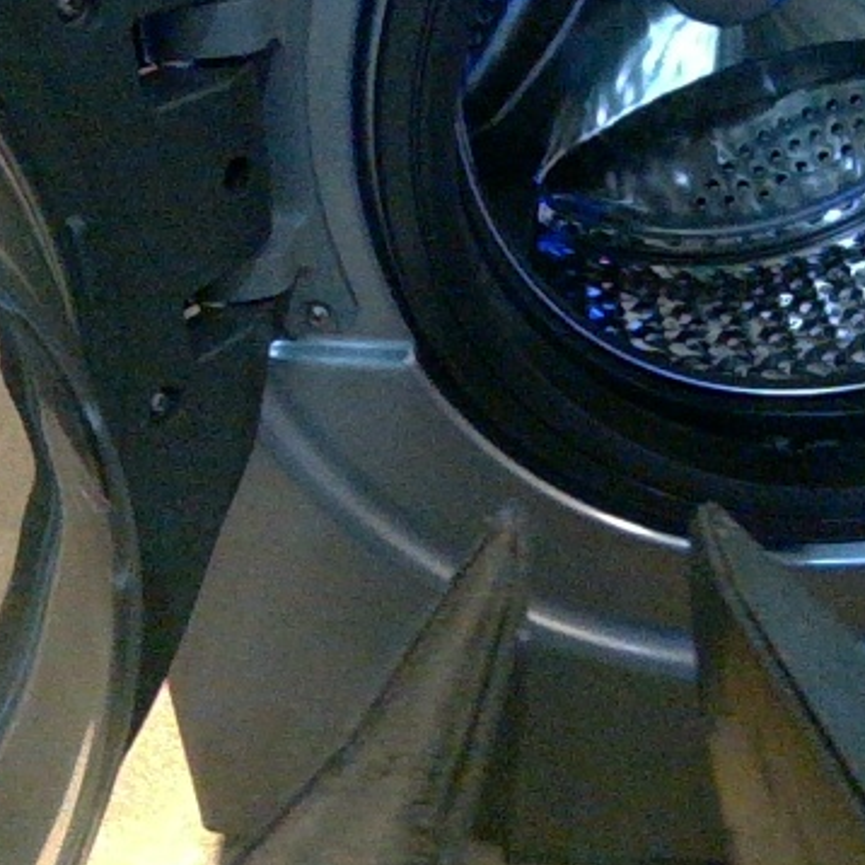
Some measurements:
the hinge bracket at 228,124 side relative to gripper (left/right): left
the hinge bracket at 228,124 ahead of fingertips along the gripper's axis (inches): 8.0
